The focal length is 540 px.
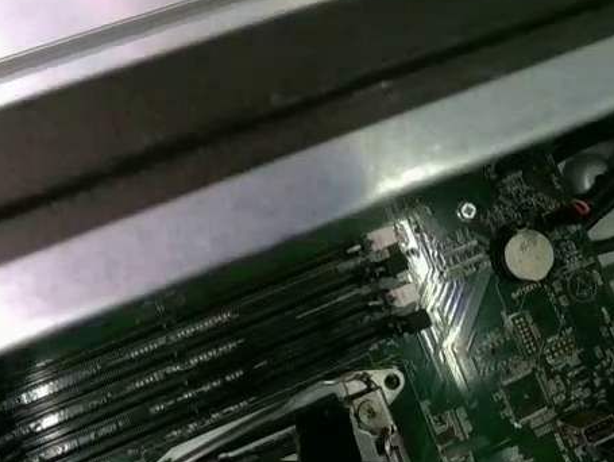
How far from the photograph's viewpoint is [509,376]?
20.2 centimetres

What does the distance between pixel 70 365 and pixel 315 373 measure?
0.084m

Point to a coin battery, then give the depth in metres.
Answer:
(524,253), 0.202 metres

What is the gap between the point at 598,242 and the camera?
0.750ft

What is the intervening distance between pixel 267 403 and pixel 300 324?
29 mm

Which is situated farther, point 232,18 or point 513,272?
point 232,18

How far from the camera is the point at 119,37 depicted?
0.214 meters

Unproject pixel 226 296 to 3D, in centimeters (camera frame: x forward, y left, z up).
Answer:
(18.9, 2.9, -2.3)

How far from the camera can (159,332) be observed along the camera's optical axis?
184 mm

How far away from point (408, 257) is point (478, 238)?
0.095 feet

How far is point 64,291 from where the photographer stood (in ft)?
0.138

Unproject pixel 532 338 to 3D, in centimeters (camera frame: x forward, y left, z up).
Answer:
(20.5, -8.5, -4.1)

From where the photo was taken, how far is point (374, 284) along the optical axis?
19.1 cm

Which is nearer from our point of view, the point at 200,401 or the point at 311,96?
the point at 311,96

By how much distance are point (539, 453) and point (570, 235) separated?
8.3 cm

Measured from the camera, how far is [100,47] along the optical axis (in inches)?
8.35

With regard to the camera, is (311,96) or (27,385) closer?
(311,96)

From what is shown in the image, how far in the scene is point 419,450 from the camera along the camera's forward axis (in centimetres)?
19.4
